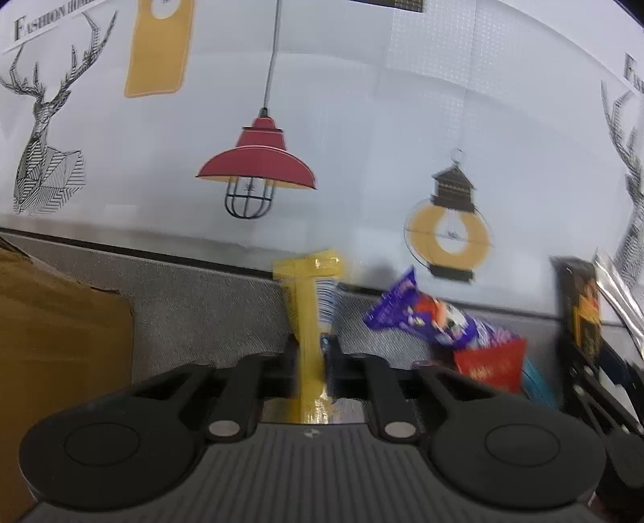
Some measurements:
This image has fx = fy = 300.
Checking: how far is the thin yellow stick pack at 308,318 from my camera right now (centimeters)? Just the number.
14.3
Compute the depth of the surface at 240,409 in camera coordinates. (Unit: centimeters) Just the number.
6.7
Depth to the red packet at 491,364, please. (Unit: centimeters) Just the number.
13.9
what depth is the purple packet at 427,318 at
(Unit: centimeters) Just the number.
13.8
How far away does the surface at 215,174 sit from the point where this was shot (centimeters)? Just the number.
18.5
